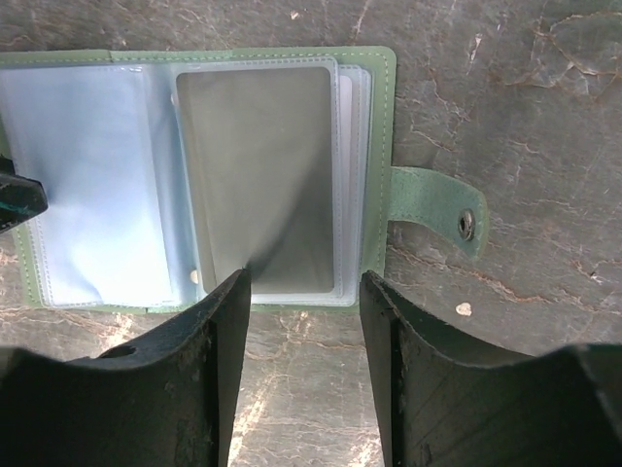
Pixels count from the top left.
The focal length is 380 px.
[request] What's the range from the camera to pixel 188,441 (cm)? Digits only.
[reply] 7.2
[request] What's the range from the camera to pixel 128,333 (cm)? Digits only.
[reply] 17.8
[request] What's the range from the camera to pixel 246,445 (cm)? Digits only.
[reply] 19.5
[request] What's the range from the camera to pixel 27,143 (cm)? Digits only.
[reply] 14.5
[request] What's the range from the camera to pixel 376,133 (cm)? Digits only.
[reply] 14.4
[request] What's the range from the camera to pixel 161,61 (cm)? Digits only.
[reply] 14.0
